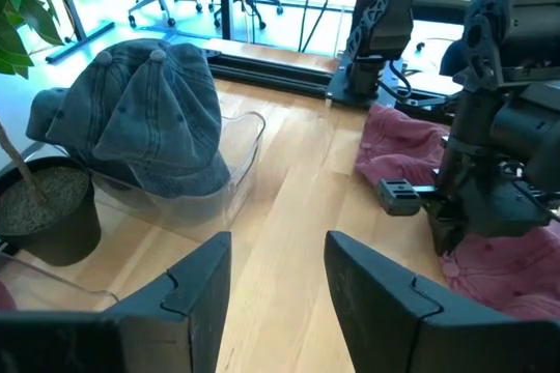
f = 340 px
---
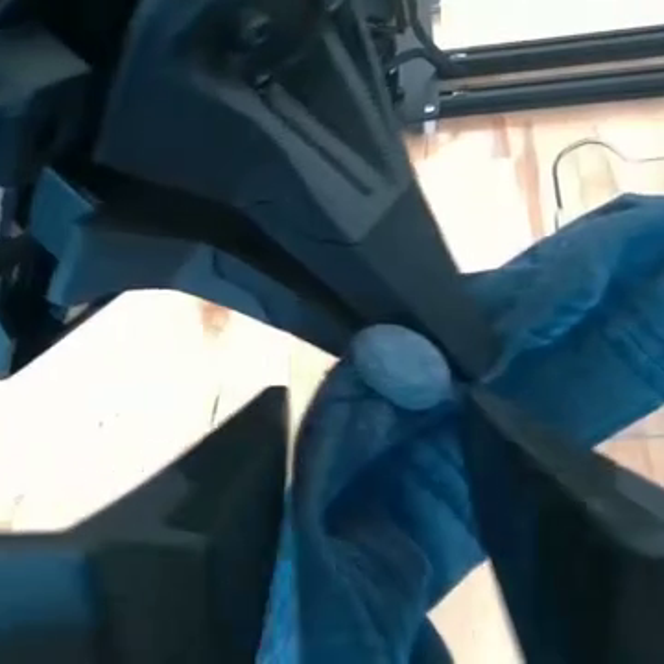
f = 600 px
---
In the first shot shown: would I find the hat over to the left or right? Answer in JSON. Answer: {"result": "left"}
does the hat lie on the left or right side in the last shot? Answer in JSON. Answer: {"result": "right"}
